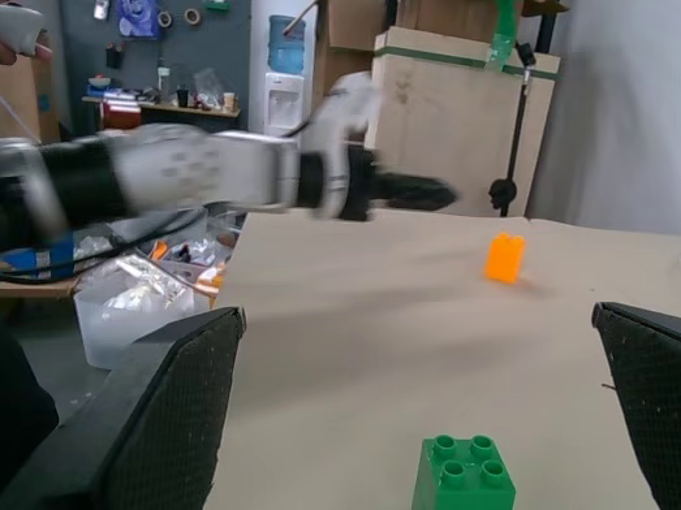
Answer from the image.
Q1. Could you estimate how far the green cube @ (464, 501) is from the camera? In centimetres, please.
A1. 20.2 cm

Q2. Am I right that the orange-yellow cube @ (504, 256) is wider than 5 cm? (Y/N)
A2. N

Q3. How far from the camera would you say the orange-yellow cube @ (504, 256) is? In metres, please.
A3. 0.537 m

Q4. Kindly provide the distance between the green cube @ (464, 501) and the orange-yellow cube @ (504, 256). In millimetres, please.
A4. 363 mm

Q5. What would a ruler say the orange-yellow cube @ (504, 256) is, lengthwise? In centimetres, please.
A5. 5.1 cm

